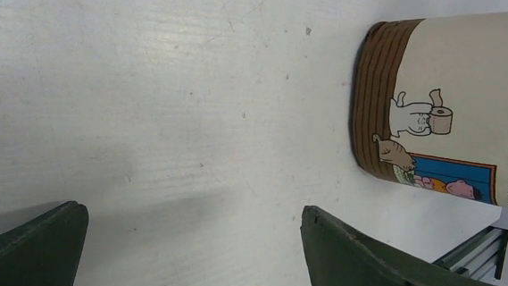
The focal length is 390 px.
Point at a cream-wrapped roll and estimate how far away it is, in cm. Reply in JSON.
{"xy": [468, 105], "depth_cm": 21.4}
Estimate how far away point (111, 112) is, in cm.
15.4
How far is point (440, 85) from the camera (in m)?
0.223
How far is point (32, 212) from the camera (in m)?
0.141
